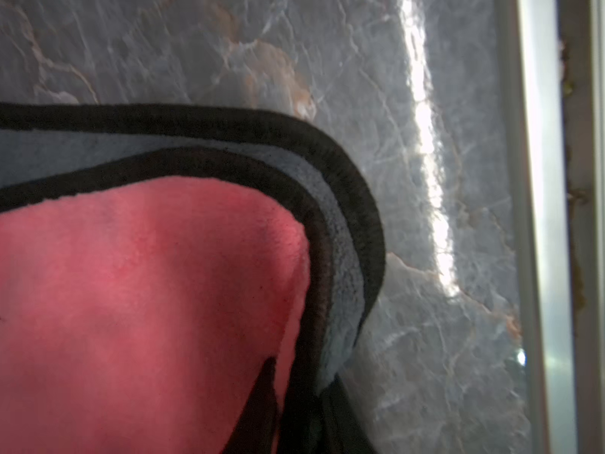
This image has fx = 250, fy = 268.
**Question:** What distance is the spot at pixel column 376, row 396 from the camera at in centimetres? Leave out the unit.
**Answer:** 9.7

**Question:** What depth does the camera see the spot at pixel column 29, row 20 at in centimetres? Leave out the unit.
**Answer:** 8.4

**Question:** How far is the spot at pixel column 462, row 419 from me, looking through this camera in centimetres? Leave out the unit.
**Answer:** 9.5

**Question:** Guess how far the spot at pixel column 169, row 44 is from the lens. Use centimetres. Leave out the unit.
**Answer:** 8.1

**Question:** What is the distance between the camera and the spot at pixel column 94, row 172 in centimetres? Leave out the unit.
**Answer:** 9.1

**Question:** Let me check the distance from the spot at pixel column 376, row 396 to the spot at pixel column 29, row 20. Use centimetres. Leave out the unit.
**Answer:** 17.5

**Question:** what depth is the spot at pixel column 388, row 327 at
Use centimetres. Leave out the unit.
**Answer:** 9.1

